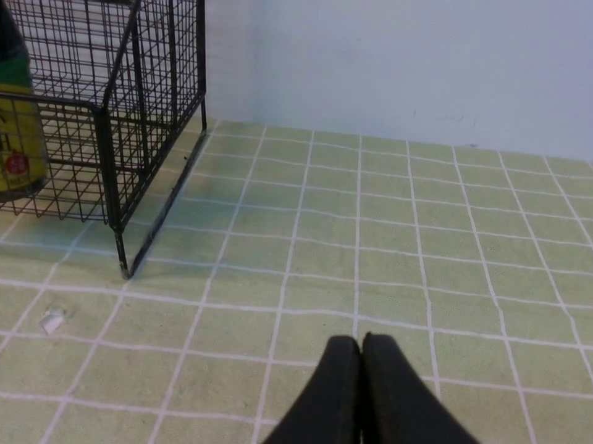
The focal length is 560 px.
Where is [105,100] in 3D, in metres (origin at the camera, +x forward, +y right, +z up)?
(0.294, -0.095, 0.061)

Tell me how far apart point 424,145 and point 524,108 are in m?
0.10

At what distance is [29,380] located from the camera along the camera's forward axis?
0.967ft

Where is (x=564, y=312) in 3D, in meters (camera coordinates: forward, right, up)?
(0.361, 0.179, -0.061)

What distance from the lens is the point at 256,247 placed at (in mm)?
397

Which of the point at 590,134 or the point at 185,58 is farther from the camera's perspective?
the point at 590,134

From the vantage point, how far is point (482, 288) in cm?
37.5

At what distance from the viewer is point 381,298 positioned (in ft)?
1.19

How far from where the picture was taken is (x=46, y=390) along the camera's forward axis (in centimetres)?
29.0

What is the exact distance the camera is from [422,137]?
1.844 ft

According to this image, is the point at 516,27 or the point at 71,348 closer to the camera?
the point at 71,348

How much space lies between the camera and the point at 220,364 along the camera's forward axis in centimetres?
30.8

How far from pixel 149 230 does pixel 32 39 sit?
27.6 cm

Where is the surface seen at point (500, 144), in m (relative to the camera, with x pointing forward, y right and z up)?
(0.557, 0.207, 0.079)

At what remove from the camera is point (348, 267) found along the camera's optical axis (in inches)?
15.16

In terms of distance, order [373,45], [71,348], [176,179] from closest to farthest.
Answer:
[71,348] < [176,179] < [373,45]

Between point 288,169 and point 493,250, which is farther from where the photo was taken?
point 288,169

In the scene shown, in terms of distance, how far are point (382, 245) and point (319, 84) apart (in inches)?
8.11

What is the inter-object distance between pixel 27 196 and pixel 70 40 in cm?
23.2

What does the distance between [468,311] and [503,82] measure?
0.879 ft

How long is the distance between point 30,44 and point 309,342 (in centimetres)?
42.6

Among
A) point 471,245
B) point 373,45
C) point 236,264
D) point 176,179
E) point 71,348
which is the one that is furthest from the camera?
point 373,45

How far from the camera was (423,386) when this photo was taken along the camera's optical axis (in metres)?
0.09
